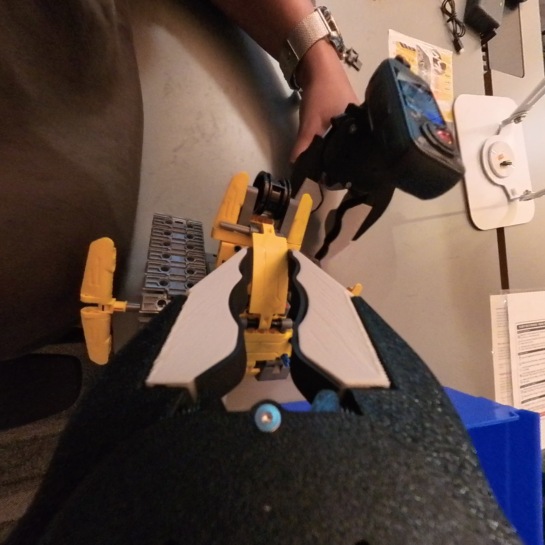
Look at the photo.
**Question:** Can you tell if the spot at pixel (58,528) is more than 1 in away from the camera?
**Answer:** Yes.

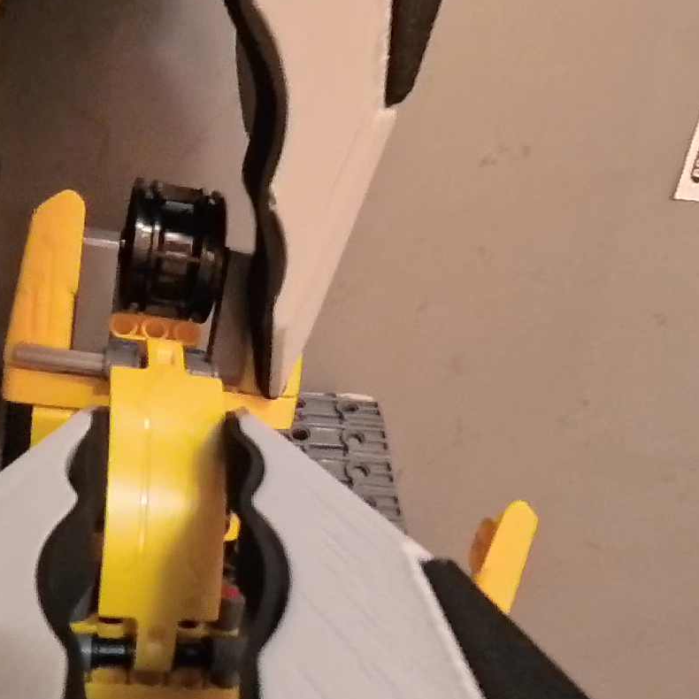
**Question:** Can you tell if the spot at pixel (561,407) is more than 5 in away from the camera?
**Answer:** Yes.

